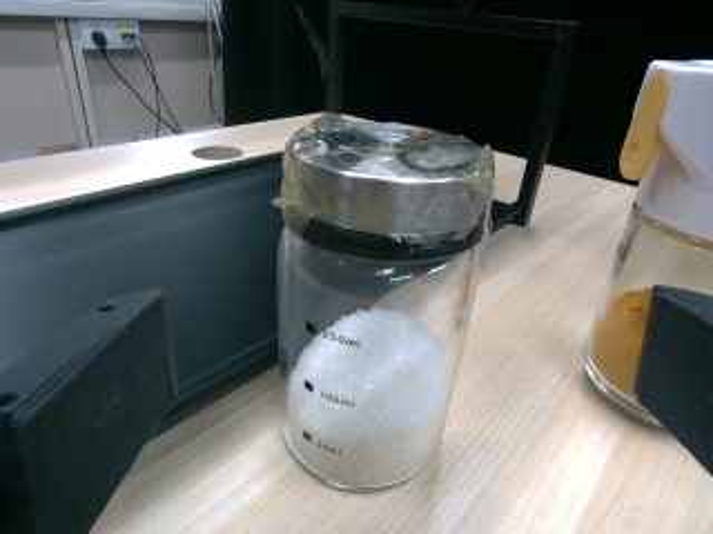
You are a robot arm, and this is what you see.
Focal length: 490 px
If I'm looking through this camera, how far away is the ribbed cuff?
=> can't see any ribbed cuff
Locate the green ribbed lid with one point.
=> green ribbed lid not visible
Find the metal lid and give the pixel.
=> (388, 192)
